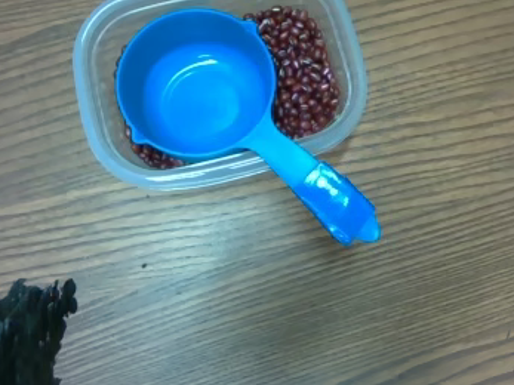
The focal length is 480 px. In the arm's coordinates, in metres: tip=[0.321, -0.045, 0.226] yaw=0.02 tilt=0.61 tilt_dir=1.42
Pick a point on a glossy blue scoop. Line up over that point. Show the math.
Glossy blue scoop: pixel (193, 83)
Spot straight below the gripper: (261, 251)
Gap right in the image ~ -0.046 m
Gap up in the image ~ 0.106 m
Image right, in the arm's axes = (cos(yaw), sin(yaw)) = (cos(0.02), sin(0.02)) = (1.000, 0.020)
Image up, in the arm's axes = (-sin(yaw), cos(yaw)) = (-0.020, 1.000)
Move = gap right * image right + gap up * image up = -0.046 * (1.000, 0.020) + 0.106 * (-0.020, 1.000) = (-0.048, 0.105) m
New position = tip + move = (0.321, -0.045) + (-0.048, 0.105) = (0.273, 0.060) m
Length of the move = sqrt((-0.048)**2 + 0.105**2) = 0.115 m
Lined up before moving (within 0.02 m)? 0.115 >= 0.02, so no
